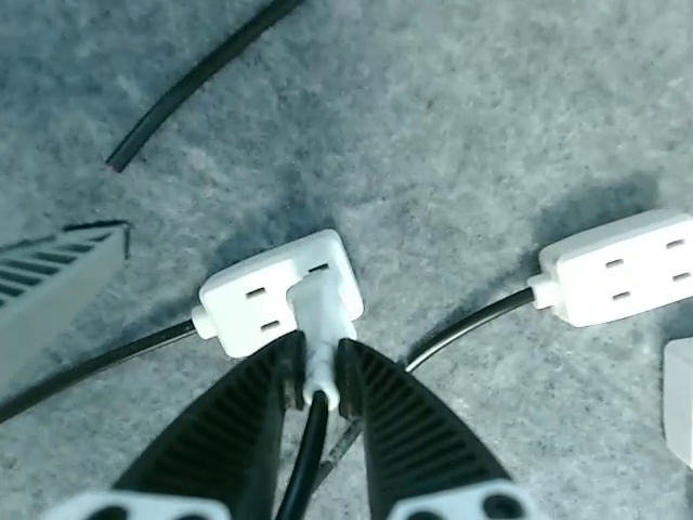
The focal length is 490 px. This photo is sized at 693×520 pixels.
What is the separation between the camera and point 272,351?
0.384ft

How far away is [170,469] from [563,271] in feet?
0.436

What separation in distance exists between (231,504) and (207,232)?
0.110m

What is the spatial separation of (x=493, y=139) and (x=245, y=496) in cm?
13.7

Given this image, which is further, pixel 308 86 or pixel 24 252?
pixel 308 86

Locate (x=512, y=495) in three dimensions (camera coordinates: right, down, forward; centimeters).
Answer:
(2.4, 3.7, 7.7)

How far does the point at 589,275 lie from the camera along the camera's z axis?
0.163m

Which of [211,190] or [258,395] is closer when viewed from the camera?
[258,395]

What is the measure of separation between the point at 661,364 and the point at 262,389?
0.543 feet

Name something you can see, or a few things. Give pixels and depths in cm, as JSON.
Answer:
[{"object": "white outlet socket", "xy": [260, 296], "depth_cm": 16.2}, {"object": "white two-prong plug", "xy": [321, 316], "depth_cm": 14.0}]

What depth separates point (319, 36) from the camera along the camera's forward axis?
160 mm

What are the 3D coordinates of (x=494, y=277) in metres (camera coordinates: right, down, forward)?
(0.050, 0.006, 0.180)

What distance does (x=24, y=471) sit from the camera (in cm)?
18.6

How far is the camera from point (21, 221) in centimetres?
16.9

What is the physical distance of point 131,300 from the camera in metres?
0.175

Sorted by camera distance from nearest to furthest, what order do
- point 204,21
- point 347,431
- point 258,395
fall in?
point 258,395, point 204,21, point 347,431

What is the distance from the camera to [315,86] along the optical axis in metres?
0.163

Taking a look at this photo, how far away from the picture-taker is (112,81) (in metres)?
0.161
